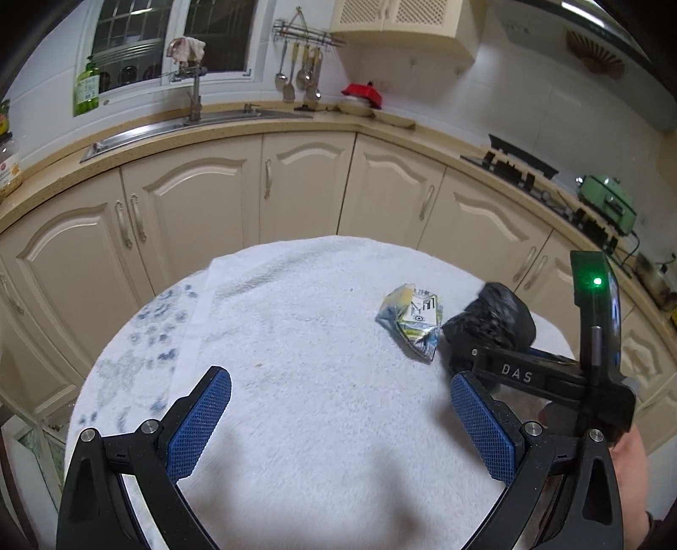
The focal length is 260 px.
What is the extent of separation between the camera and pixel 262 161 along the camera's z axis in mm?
762

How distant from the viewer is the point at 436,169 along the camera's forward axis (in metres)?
0.821

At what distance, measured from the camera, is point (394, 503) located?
153mm

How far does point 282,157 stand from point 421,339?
31.74 inches

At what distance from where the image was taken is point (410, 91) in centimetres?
118.8

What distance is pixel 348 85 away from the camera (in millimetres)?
1345

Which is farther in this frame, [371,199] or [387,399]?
[371,199]

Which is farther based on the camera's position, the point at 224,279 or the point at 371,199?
the point at 371,199

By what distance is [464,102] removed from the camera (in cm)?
103.0

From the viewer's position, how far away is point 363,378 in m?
0.231

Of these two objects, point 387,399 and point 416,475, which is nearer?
point 416,475

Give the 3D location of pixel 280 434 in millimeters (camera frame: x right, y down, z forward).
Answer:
(-45, 104, 182)

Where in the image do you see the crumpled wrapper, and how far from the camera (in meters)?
[413, 320], 0.246 meters

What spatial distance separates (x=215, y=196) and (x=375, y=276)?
24.90 inches

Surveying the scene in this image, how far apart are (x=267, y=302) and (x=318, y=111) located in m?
1.433

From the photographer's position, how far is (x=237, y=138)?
64.9cm

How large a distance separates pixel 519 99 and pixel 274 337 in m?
1.477

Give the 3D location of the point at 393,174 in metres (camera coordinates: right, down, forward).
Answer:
(0.204, -0.463, 0.946)
